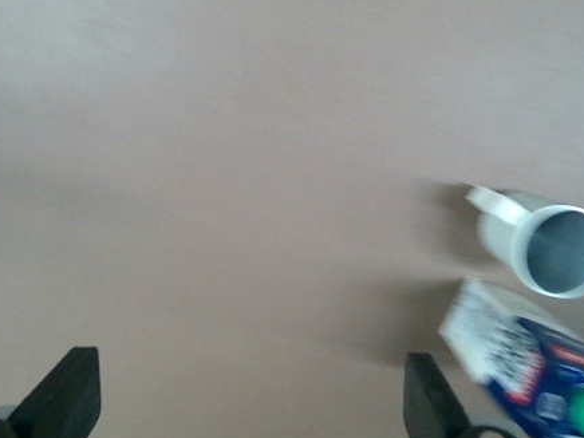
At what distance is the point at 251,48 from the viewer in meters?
0.51

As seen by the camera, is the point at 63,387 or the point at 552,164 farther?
the point at 552,164

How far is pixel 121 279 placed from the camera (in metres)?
0.56

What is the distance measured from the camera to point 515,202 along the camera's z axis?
1.498ft

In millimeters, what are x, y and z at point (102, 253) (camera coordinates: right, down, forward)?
(-202, 37, 554)

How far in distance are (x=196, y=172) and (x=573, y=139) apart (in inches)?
15.16

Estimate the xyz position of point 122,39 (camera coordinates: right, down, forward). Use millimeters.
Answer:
(-170, -180, 505)

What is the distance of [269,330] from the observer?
0.57 metres

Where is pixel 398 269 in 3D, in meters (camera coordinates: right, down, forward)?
(0.112, 0.053, 0.553)

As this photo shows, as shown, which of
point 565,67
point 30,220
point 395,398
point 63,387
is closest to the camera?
point 63,387

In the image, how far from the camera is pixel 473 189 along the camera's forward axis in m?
0.53

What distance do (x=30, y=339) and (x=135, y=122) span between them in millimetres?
271

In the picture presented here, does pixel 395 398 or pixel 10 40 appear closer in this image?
pixel 10 40

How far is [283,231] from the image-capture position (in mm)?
546

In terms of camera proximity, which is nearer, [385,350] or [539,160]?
[539,160]

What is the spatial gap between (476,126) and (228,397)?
0.39 m

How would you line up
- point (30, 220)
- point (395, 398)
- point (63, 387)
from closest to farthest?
point (63, 387) < point (30, 220) < point (395, 398)

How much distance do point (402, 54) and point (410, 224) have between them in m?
0.17

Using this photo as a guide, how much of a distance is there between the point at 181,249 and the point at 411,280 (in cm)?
24.6

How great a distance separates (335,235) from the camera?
0.55 m

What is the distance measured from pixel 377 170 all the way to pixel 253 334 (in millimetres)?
220

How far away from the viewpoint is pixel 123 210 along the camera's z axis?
544mm

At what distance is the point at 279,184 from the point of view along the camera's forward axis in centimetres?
53.5
